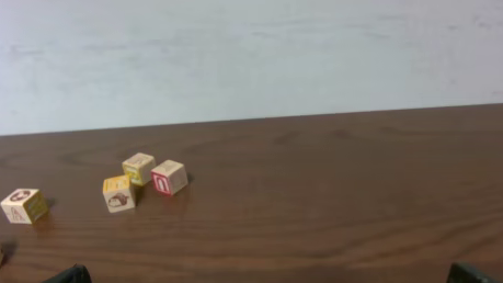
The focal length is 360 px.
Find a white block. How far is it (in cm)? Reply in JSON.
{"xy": [25, 204], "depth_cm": 39.6}
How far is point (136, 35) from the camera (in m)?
0.55
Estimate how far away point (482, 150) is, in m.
0.48
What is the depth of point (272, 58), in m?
0.56
